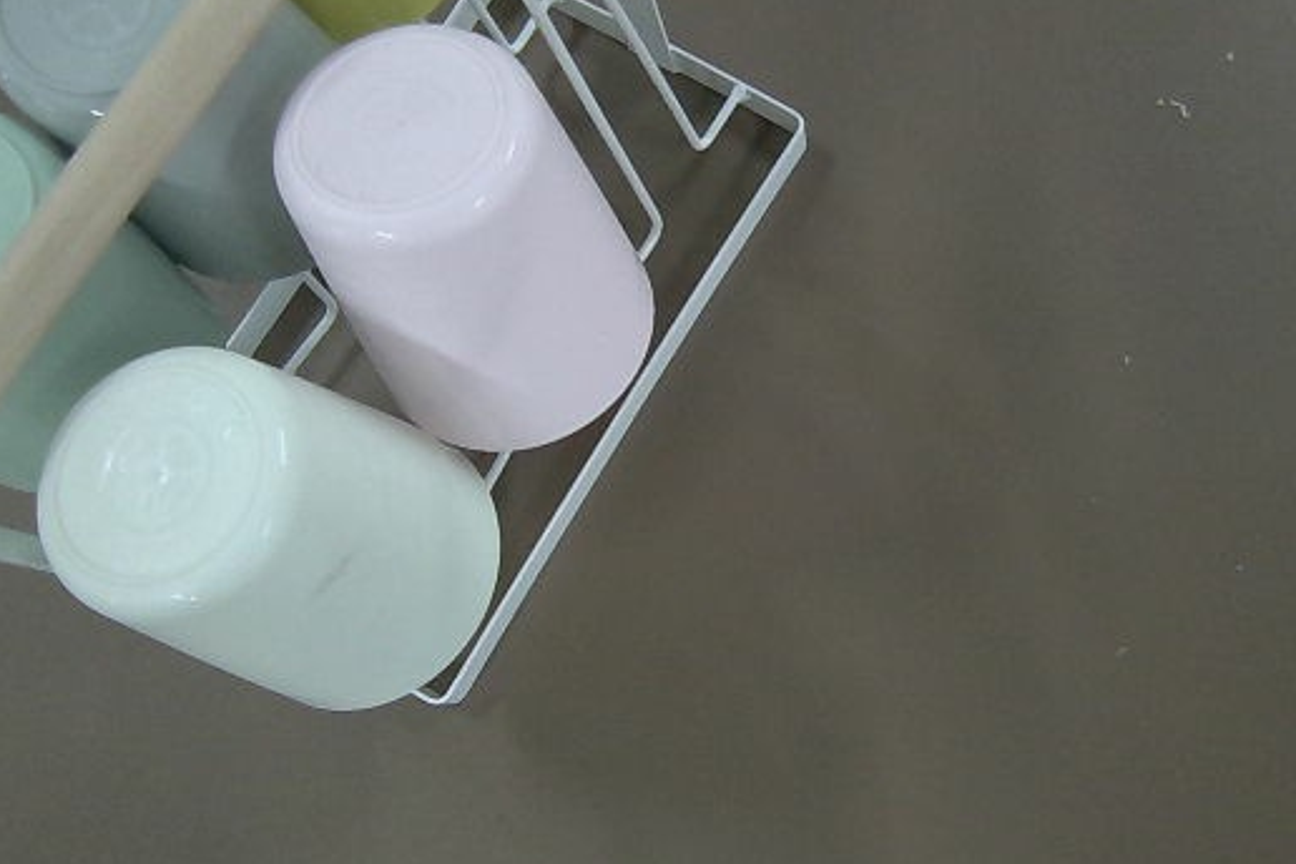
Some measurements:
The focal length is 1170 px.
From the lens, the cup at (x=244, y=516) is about 8.9 inches away.
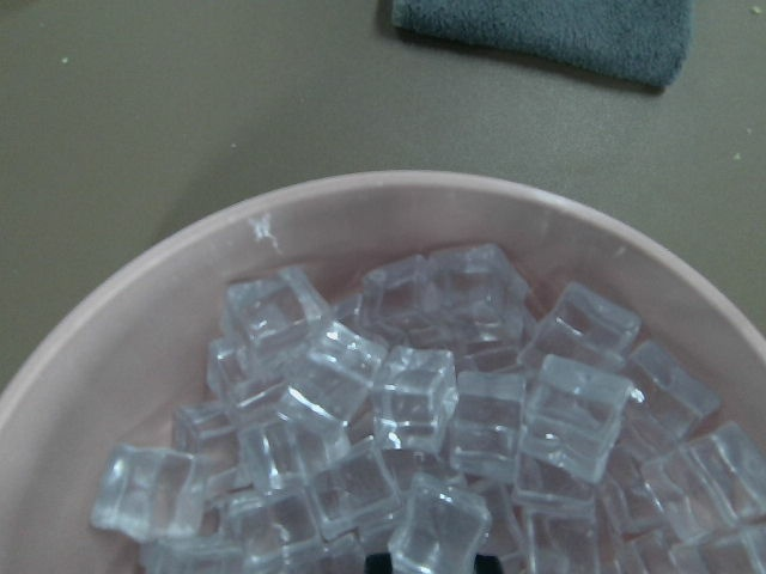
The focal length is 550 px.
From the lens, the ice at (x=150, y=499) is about 6.0 inches away.
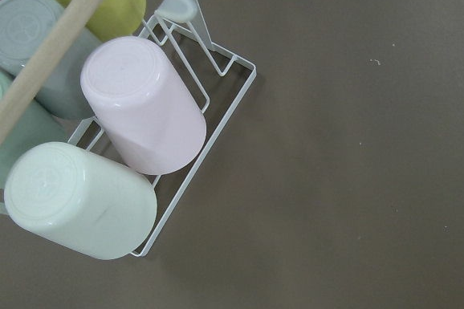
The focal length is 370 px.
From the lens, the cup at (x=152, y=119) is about 9.7 inches away.
